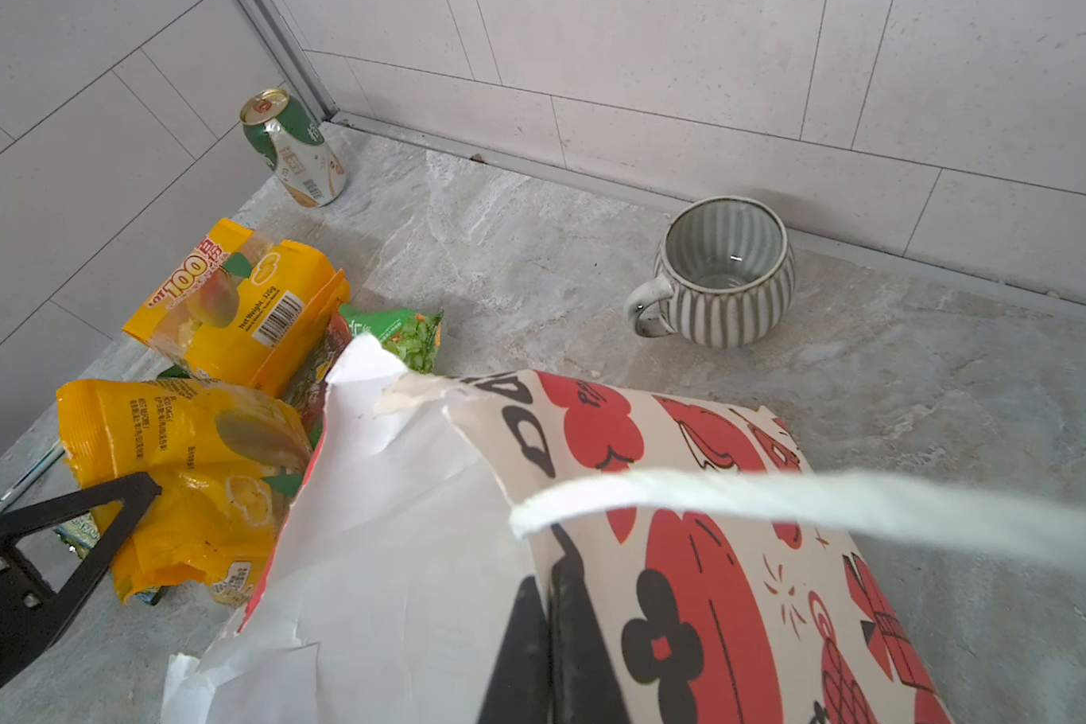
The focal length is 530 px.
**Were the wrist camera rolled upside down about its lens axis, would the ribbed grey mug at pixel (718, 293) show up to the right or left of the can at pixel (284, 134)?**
Left

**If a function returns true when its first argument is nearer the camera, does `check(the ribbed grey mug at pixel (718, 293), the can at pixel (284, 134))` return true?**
Yes

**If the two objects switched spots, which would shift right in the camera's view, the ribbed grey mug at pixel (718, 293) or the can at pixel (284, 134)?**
The can

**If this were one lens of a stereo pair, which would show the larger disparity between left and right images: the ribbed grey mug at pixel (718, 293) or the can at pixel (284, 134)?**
The ribbed grey mug

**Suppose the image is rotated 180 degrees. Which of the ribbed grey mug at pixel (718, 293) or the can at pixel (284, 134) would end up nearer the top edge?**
The ribbed grey mug

